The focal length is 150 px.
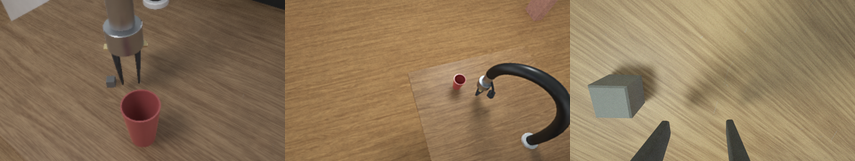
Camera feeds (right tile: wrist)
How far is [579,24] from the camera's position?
0.093 metres

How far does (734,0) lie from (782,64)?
0.054m

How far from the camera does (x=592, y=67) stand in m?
0.103

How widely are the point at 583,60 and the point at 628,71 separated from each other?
0.096ft

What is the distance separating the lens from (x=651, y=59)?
0.334ft

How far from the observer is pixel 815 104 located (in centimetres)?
11.7

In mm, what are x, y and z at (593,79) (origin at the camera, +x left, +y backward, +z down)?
(84, -106, -1)

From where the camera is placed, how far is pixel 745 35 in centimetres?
9.7

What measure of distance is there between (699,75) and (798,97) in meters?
0.078

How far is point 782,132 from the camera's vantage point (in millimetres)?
126

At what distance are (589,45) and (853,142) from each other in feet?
0.732

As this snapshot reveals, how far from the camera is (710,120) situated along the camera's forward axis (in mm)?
120

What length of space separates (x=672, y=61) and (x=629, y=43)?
1.15 inches

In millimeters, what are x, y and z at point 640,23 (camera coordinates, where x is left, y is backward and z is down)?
(45, -93, -36)

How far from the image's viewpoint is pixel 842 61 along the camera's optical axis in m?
0.105

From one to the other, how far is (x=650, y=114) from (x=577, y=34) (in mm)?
70

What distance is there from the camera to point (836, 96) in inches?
4.52

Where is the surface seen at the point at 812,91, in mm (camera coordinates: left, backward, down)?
(-77, -113, 9)
